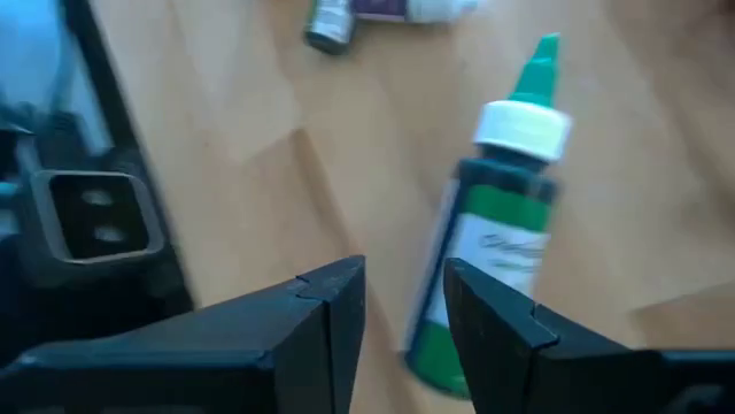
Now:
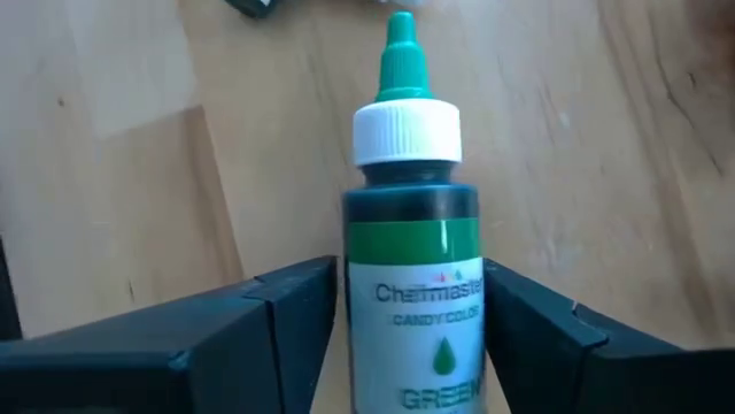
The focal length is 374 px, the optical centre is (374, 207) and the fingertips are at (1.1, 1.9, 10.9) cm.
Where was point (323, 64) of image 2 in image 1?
[389, 80]
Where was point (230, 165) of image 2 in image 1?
[332, 166]
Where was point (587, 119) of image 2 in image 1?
[605, 84]
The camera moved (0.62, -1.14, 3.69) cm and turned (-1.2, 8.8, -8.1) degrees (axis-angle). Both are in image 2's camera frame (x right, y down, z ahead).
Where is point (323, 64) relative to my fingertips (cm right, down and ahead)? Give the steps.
Same point in image 1: (389, 80)
Lens distortion: small
Corrected for the turn = (389, 80) rotated by (1.2, -8.8, 8.1) degrees = (350, 70)
Disparity in x = 350 - 323 = 27 px
Pixels from centre = 350 - 374 = -24 px
Depth = (focal length × move right - pixels from centre × move ahead) / disparity = (374 × 0.62 - (-24) × 3.69) / 27 = (231.88 - (-88.56)) / 27 = 320.44 / 27 = 11.9 cm
Right of the camera = (x - centre x) × depth / focal length = (323 - 374) × 11.9 / 374 = -1.6 cm
Down from the camera = (y - centre y) × depth / focal length = (64 - 207) × 11.9 / 374 = -4.5 cm
From the fingertips = (right, down, depth) - fingertips = (-1.6, -4.5, 11.9) - (1.1, 1.9, 10.9) = (-2.7, -6.4, 1.0) cm
Between the fingers? no
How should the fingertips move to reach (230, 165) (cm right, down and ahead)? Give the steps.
Same point in image 1: (332, 166)
Lens distortion: small
Corrected for the turn = (332, 166) rotated by (1.2, -8.8, 8.1) degrees = (279, 147)
Disparity in x = 279 - 230 = 49 px
Pixels from centre = 279 - 374 = -95 px
Depth = (focal length × move right - pixels from centre × move ahead) / disparity = (374 × 0.62 - (-95) × 3.69) / 49 = (231.88 - (-350.55)) / 49 = 582.43 / 49 = 11.9 cm
Right of the camera = (x - centre x) × depth / focal length = (230 - 374) × 11.9 / 374 = -4.6 cm
Down from the camera = (y - centre y) × depth / focal length = (165 - 207) × 11.9 / 374 = -1.3 cm
From the fingertips = (right, down, depth) - fingertips = (-4.6, -1.3, 11.9) - (1.1, 1.9, 10.9) = (-5.7, -3.2, 1.0) cm
Between the fingers? no
